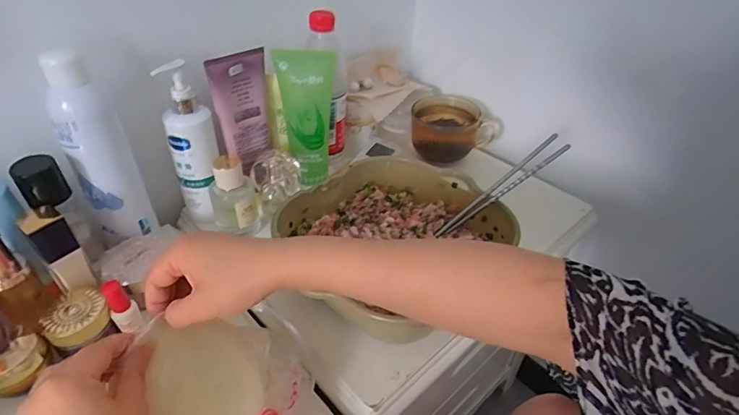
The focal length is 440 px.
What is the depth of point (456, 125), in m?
0.658
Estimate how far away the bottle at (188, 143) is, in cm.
52.2
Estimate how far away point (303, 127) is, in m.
0.543
